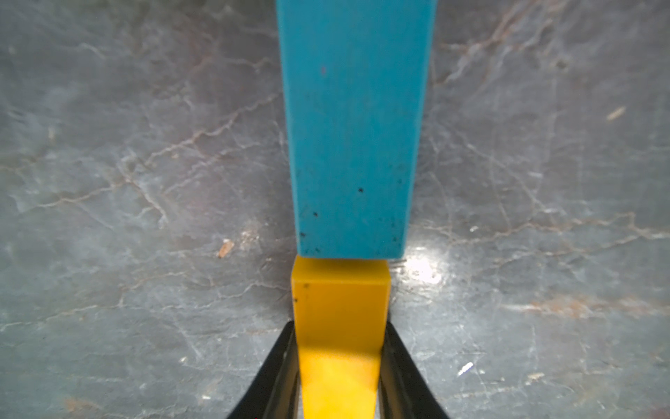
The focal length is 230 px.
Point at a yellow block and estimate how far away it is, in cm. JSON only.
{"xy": [331, 355], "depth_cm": 8.4}
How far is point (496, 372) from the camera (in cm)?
10.3
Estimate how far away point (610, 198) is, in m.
0.07
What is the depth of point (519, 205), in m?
0.07
